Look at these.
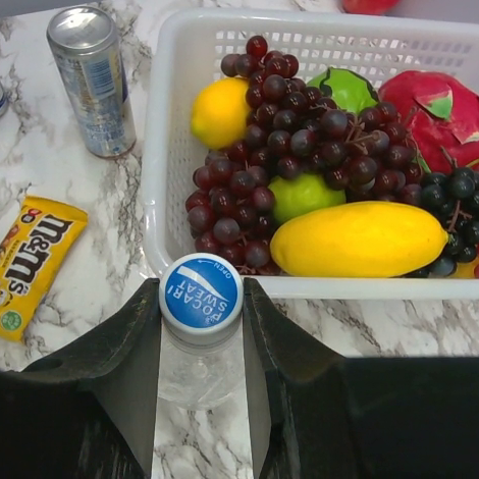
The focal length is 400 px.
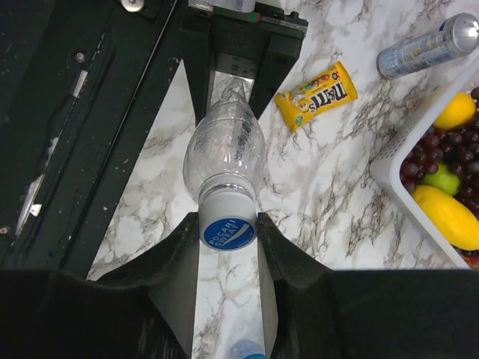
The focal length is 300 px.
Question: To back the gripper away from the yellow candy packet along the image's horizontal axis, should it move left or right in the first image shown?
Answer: right

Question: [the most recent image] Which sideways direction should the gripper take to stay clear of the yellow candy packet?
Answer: left

